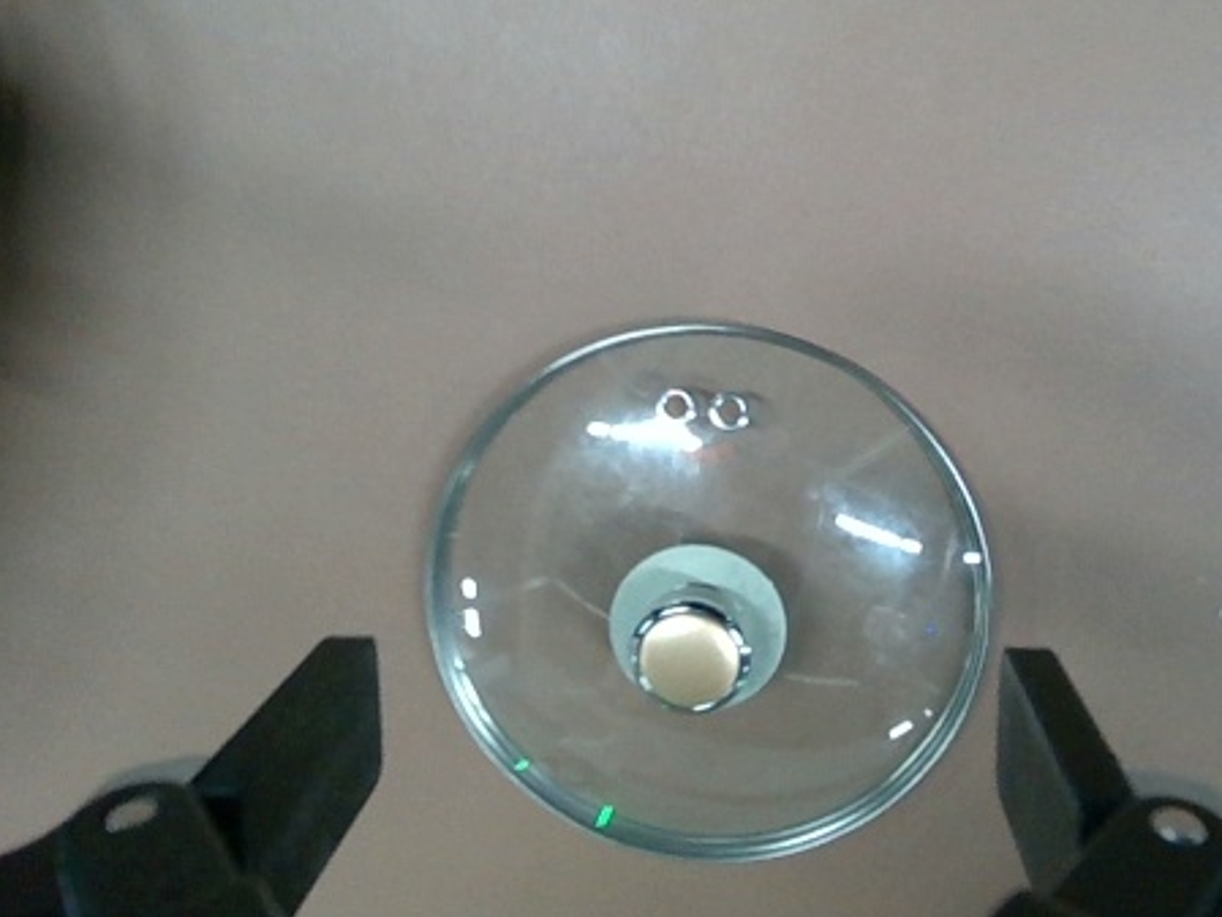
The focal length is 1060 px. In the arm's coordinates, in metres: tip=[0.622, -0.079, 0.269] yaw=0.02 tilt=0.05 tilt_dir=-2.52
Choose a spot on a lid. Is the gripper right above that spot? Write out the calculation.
Lid: pixel (831, 485)
Going straight down, the gripper lands at: (758, 379)
Error right in the picture ≈ 0.030 m
Error up in the picture ≈ -0.047 m
Picture right, in the arm's axes = (cos(yaw), sin(yaw)) = (cos(0.02), sin(0.02)) = (1.000, 0.020)
Picture up, in the arm's axes = (-sin(yaw), cos(yaw)) = (-0.020, 1.000)
Move = error right × picture right + error up × picture up = 0.030 × (1.000, 0.020) + (-0.047) × (-0.020, 1.000) = (0.031, -0.046) m
Target = tip + move = (0.622, -0.079) + (0.031, -0.046) = (0.653, -0.125) m
Distance to move = √(0.031² + (-0.046)²) = 0.055 m
Lined up (within 0.02 m)? 0.055 ≥ 0.02, so no
